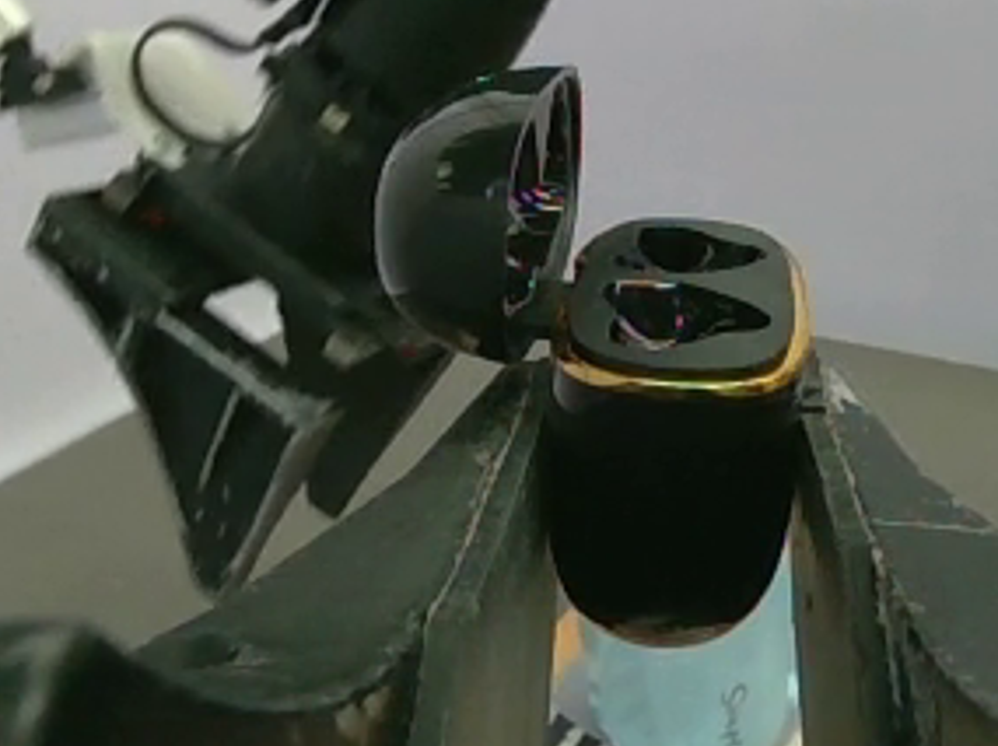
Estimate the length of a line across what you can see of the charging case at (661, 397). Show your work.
True size ≈ 5.2 cm
Opposite edges: (477, 86), (770, 580)
Apparent size = √((770 − 477)² + (580 − 86)²) = 574 px
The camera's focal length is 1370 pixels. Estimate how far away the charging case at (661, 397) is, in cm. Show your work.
Distance = focal length × true size / apparent size = 1370 × 5.2 / 574 = 12.4 cm
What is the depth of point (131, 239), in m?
0.386
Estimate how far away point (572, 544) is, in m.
0.123
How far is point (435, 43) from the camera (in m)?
0.373
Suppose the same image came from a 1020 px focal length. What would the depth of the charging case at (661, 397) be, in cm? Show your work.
Distance = focal length × true size / apparent size = 1020 × 5.2 / 574 = 9.2 cm
